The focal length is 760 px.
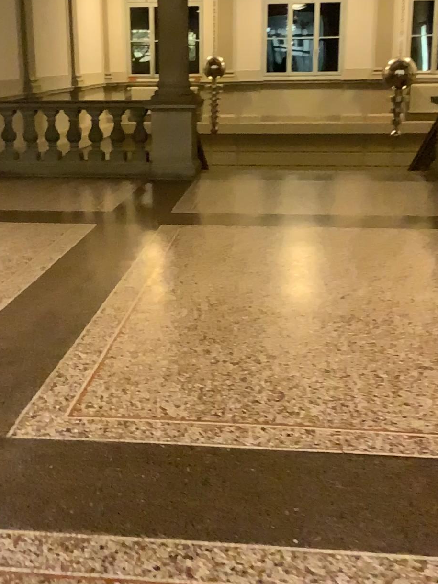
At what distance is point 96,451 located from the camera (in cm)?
274

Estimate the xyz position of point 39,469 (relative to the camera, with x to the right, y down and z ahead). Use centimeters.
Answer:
(-61, 60, 262)

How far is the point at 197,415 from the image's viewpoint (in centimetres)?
304

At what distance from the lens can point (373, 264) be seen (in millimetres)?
4811

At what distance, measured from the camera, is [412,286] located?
14.7 ft

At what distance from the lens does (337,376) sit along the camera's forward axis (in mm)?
3393

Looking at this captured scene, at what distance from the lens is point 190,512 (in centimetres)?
240

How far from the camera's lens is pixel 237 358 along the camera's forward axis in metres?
3.59

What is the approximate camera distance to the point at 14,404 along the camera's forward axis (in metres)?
3.11

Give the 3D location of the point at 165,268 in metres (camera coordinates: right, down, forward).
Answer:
(-0.34, -0.15, 4.81)

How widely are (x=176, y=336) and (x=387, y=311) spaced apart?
3.81 feet

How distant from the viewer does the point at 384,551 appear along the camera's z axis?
223 centimetres

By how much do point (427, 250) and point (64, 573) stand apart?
357cm

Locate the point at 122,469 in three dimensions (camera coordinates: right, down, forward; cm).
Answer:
(-33, 60, 262)
